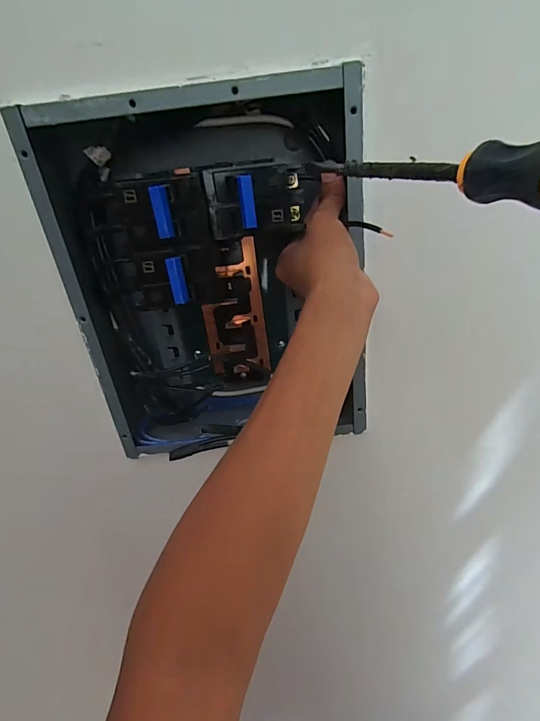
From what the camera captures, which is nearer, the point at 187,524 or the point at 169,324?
the point at 187,524

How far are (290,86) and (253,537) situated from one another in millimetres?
299

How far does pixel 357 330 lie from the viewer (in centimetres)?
28.0

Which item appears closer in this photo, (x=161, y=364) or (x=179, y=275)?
(x=179, y=275)

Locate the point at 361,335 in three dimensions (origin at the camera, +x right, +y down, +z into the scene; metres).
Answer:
(0.067, -0.018, 0.283)

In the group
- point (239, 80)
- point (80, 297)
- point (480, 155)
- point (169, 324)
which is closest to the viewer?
point (480, 155)

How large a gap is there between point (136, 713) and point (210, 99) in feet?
1.207

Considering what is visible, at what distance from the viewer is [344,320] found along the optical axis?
0.893 feet

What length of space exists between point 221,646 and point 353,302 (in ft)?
0.730

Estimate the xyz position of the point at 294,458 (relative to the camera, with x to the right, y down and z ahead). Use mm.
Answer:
(16, 62, 240)

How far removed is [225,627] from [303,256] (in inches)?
9.83

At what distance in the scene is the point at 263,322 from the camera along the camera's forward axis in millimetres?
422

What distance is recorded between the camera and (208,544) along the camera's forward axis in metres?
0.220

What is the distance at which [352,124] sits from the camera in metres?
0.294

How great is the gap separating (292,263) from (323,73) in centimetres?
12.8

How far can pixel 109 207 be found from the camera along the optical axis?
368 mm

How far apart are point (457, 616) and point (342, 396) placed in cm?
48.4

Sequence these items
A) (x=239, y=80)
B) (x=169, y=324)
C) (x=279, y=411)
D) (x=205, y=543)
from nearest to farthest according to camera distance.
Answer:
1. (x=205, y=543)
2. (x=279, y=411)
3. (x=239, y=80)
4. (x=169, y=324)

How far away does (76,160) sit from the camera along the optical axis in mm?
340

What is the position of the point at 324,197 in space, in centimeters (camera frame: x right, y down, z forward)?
(4.5, -13.2, 32.8)

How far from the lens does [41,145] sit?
324 millimetres

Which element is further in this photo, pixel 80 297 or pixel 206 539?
pixel 80 297

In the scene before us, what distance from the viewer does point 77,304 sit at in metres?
0.347
